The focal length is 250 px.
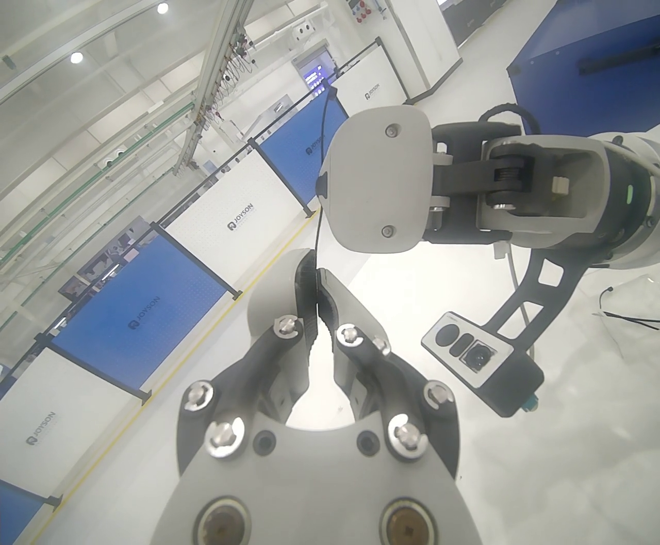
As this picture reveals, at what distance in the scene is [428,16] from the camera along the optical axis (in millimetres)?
3340

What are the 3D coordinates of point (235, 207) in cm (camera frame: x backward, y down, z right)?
(-292.8, -76.6, -101.2)

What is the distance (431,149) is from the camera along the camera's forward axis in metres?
0.094

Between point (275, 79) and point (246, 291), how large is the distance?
4066mm

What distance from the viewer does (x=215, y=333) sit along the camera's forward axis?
2.638 m

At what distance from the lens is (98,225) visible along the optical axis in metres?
4.219

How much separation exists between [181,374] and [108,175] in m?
4.146

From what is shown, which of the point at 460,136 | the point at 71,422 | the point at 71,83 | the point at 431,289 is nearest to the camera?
the point at 460,136

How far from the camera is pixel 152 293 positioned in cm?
254.8

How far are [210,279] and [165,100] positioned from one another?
12.846 ft

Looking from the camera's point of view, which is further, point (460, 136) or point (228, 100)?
point (228, 100)

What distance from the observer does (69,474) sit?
2.222m

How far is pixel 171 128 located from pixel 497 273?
20.011 feet

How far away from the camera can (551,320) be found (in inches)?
5.72

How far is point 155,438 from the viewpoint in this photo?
6.343 ft

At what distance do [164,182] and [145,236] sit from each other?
2780 millimetres

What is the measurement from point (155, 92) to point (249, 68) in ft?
5.818

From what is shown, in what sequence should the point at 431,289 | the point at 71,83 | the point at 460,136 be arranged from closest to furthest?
1. the point at 460,136
2. the point at 431,289
3. the point at 71,83

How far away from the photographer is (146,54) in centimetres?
379.8

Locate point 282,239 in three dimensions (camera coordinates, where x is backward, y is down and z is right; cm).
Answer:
(-331.8, -43.3, -50.7)

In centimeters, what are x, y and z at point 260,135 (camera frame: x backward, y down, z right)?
(-293.3, -163.8, -72.4)

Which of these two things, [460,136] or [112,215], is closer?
[460,136]
